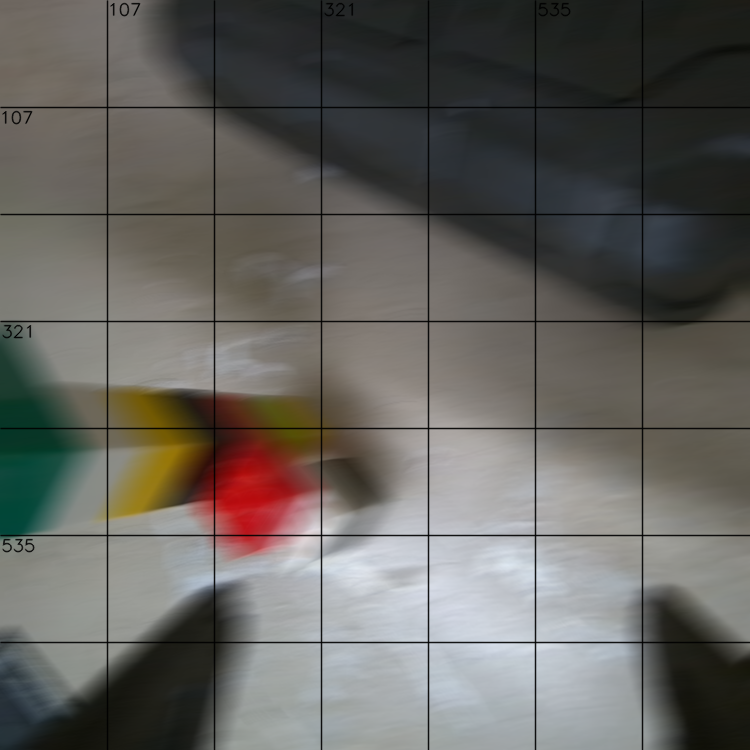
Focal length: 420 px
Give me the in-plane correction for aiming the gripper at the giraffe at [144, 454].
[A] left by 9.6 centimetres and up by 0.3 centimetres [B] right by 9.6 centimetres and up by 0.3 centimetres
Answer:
A
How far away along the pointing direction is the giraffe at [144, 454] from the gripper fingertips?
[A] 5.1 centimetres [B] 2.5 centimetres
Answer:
A
